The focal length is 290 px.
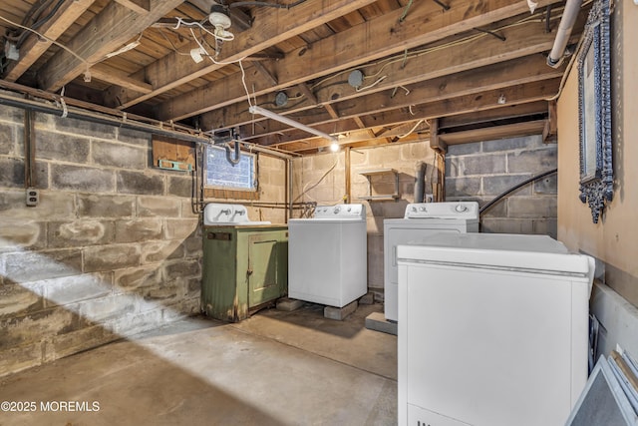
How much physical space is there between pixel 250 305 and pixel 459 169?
2.59 metres

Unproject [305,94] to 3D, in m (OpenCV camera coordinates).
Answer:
(-0.10, -0.92, 2.29)

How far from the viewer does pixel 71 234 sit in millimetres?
2268

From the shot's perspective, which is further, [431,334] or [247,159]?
[247,159]

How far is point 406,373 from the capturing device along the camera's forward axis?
1.09 m

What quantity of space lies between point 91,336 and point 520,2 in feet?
11.3

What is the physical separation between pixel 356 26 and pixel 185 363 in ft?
8.18

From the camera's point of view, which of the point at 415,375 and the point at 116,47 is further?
the point at 116,47

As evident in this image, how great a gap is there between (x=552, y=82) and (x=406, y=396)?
7.61 ft

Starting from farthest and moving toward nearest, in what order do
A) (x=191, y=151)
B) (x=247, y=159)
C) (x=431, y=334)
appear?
(x=247, y=159), (x=191, y=151), (x=431, y=334)

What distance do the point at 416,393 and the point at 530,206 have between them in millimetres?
2445

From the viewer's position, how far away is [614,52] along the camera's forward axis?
38.1 inches

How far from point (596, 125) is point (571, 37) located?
2.50ft

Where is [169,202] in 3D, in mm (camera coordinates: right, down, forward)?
(-1485, -109, 2922)

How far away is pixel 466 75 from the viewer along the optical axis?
2.06 meters

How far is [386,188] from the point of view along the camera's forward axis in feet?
11.6

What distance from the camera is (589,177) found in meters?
1.15

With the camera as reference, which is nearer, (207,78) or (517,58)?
(517,58)

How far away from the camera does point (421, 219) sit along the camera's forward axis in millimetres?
2508

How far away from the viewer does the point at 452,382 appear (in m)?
1.01

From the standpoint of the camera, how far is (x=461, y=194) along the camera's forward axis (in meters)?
3.03

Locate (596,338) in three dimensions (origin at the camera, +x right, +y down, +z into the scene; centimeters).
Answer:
(98, 45, 104)

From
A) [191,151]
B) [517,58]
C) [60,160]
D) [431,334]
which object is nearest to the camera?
[431,334]
